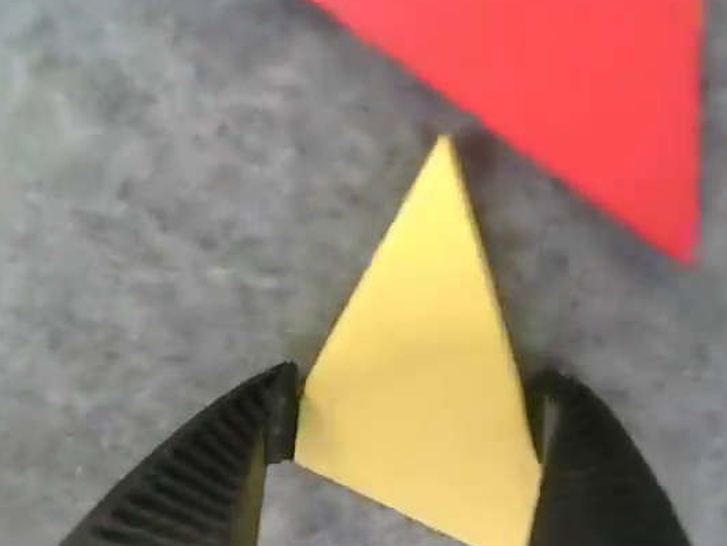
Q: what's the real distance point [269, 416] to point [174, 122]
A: 51 mm
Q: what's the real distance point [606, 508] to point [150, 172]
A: 85 mm
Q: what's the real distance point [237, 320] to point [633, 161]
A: 69 mm
